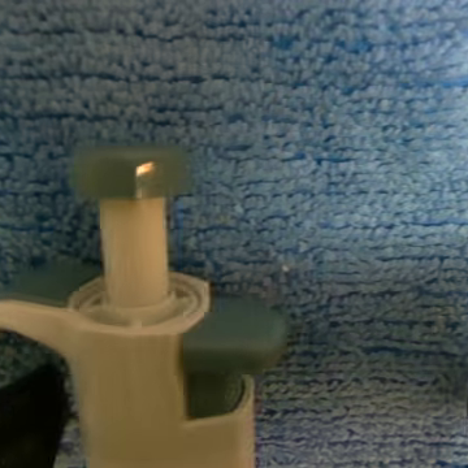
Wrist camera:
Which way is the blue cloth located at (x=397, y=169) from the gripper, left or right? Tell me briefly. Answer: My answer: right.
To aim the TCP right at the blue cloth located at (x=397, y=169), is that up or down in the image? Tell me briefly. Answer: Shift up, then it points at the blue cloth located at (x=397, y=169).
For this image, determine the depth of the blue cloth located at (x=397, y=169). Tell me briefly. Answer: Its depth is about 3.4 inches.
